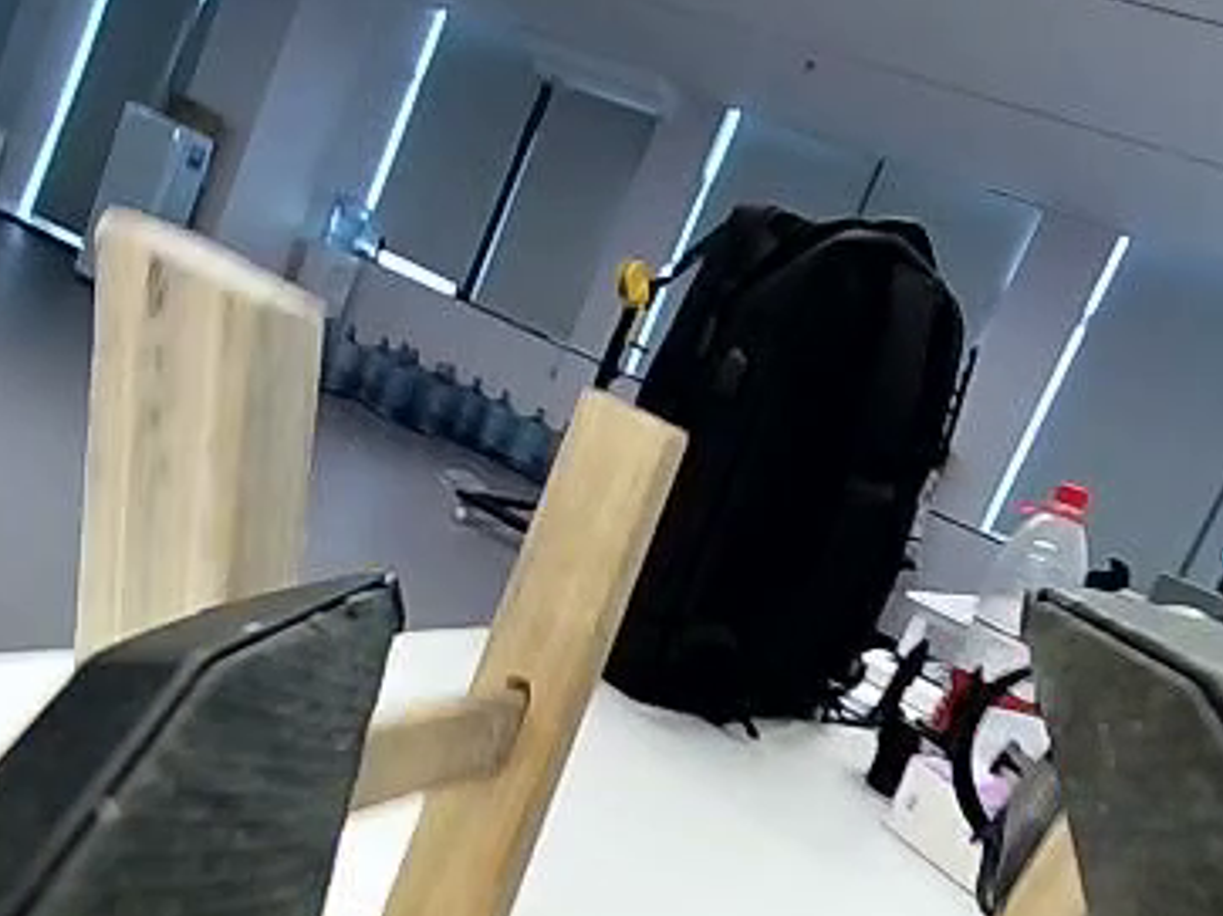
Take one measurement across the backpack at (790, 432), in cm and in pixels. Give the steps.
Real size ≈ 40.4 cm
Edges: (743, 718), (825, 225)
Apparent size = √((825 - 743)² + (718 - 225)²) = 500 px
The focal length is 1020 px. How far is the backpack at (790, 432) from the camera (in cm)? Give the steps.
Depth = focal length × real size / apparent size = 1020 × 40.4 / 500 = 82.4 cm
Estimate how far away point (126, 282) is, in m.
0.163
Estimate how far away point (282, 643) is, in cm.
7.8
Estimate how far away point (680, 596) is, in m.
0.802
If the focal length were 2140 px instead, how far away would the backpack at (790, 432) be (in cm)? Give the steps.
Depth = focal length × real size / apparent size = 2140 × 40.4 / 500 = 172.9 cm
